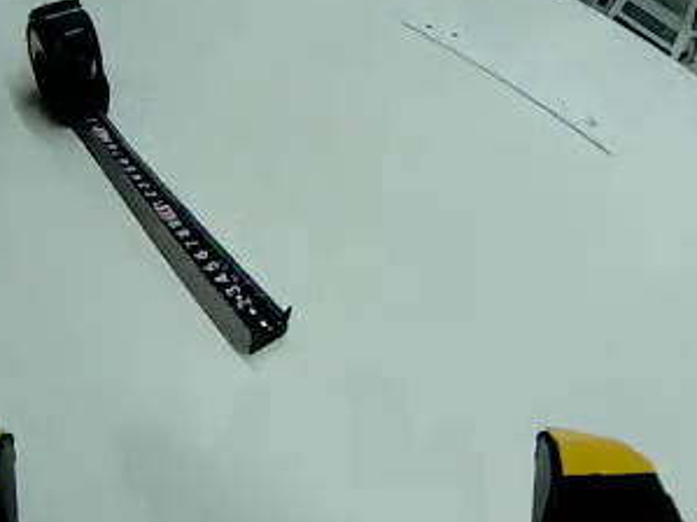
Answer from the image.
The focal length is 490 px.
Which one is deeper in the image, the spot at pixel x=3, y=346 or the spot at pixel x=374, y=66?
the spot at pixel x=374, y=66
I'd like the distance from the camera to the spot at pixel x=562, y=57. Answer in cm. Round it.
62 cm
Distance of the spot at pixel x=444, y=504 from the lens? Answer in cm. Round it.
22 cm
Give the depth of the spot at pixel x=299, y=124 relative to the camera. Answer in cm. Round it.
38 cm
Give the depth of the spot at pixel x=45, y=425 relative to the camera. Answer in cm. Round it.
19 cm
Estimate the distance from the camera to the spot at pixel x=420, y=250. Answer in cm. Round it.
32 cm
